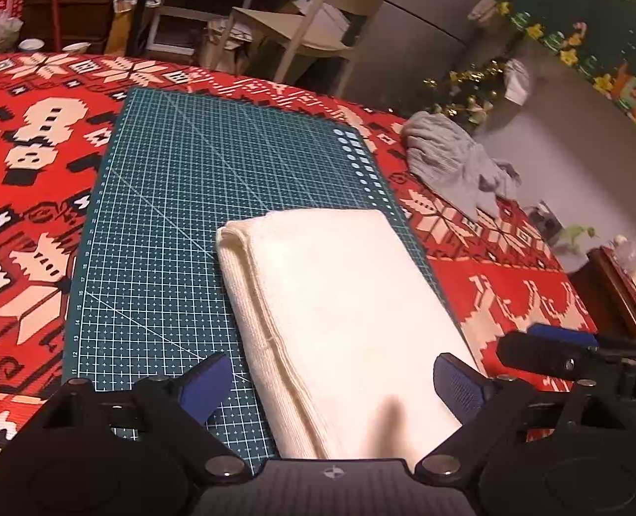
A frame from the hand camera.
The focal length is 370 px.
> Estimate the camera's range to the surface at <301, 299>. In cm, please.
about 20.0 centimetres
> What's the camera depth reading for the surface at <628, 312> (cm)?
about 61.4 centimetres
> Length of the straight line joining the surface at <202, 169> and the surface at <632, 181> (cm)?
about 128.1 centimetres
> Measure the surface at <118, 69> to the surface at <301, 299>, straight line. In cm, please.
about 39.8 centimetres
